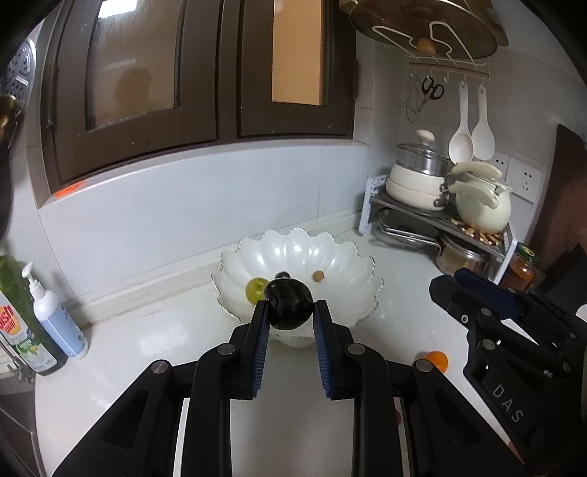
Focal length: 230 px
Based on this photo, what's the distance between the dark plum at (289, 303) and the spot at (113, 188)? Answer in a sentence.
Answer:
The distance from the dark plum at (289, 303) to the spot at (113, 188) is 34.6 cm.
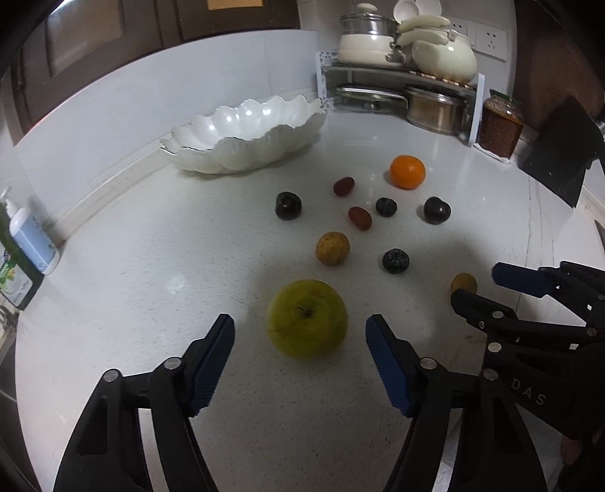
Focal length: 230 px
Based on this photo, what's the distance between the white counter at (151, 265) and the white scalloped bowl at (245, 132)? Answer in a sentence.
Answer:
The distance from the white counter at (151, 265) to the white scalloped bowl at (245, 132) is 34.0 cm.
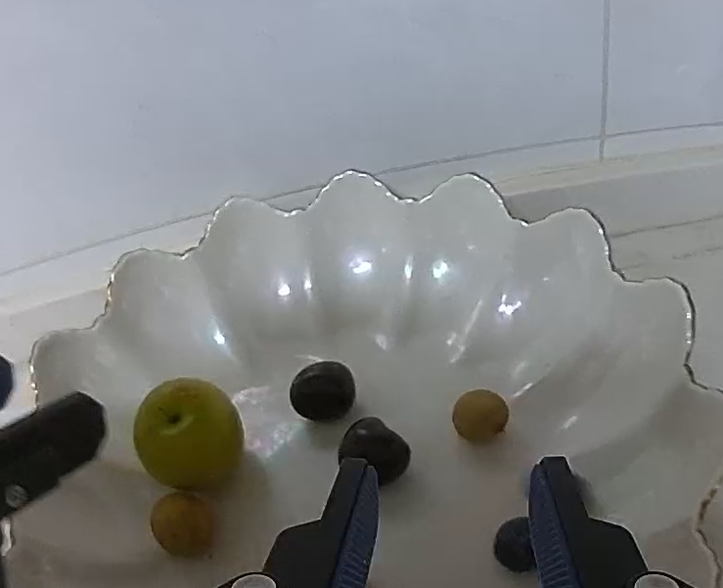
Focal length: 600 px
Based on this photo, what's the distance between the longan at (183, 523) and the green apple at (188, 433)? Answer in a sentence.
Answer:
The distance from the longan at (183, 523) to the green apple at (188, 433) is 3.7 cm.
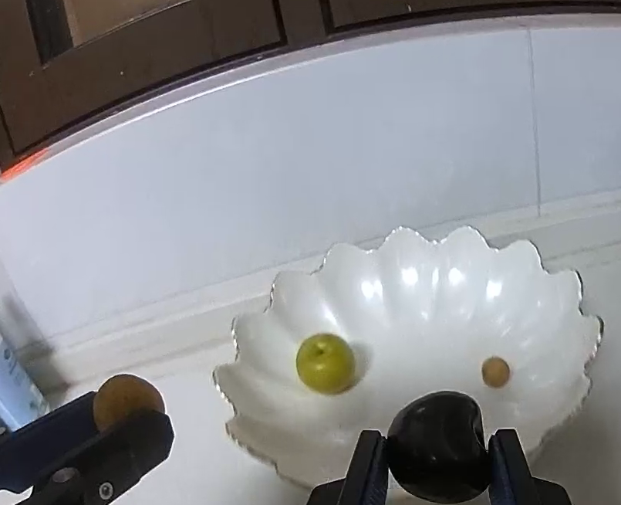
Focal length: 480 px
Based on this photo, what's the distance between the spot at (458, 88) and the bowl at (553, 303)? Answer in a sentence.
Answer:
The distance from the spot at (458, 88) to the bowl at (553, 303) is 21.1 cm.
